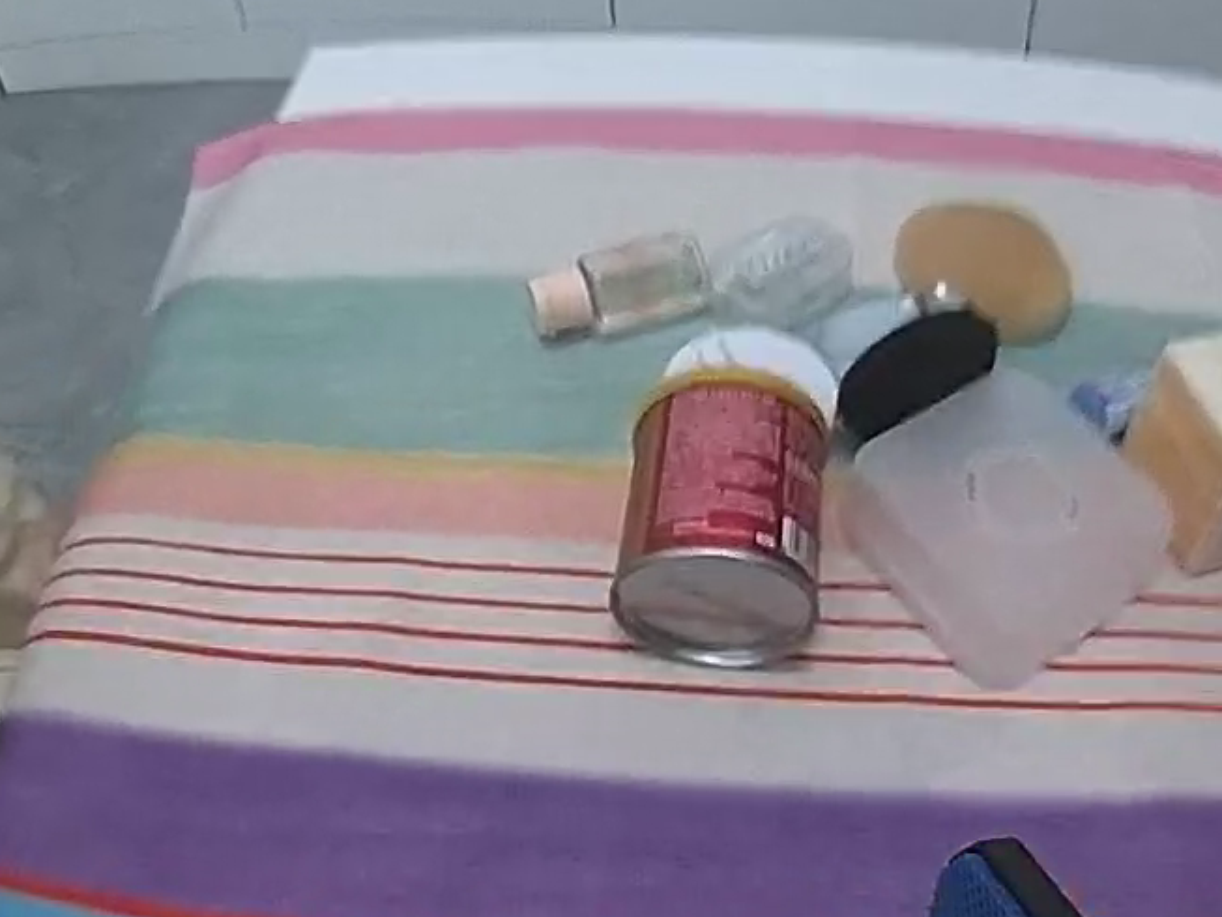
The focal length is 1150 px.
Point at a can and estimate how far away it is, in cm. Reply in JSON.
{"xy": [727, 465], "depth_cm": 28.8}
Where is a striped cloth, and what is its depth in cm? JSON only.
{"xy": [352, 854], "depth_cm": 29.3}
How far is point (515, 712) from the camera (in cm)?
31.3
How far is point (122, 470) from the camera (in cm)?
38.8
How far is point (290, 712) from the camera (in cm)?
32.2
